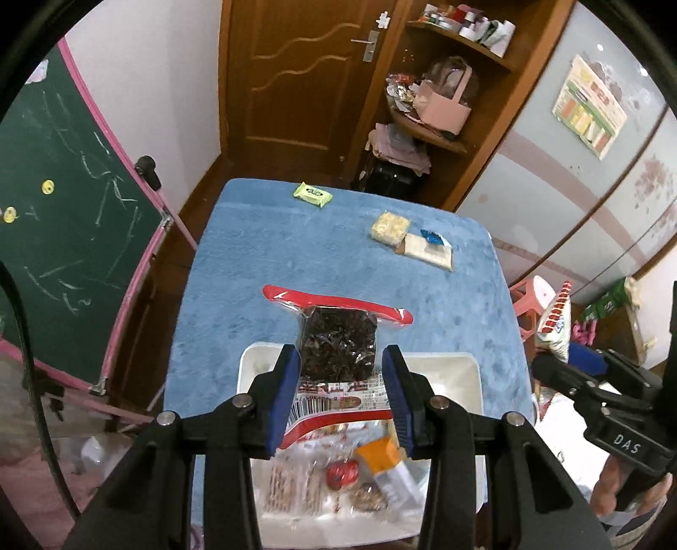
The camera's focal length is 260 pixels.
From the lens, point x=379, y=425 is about 31 centimeters away.
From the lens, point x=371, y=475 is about 28 centimeters away.
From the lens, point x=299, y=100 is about 119 centimeters away.
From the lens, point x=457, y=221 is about 61 centimeters away.
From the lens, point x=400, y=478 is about 25 centimeters away.
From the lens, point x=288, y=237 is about 47 centimeters away.
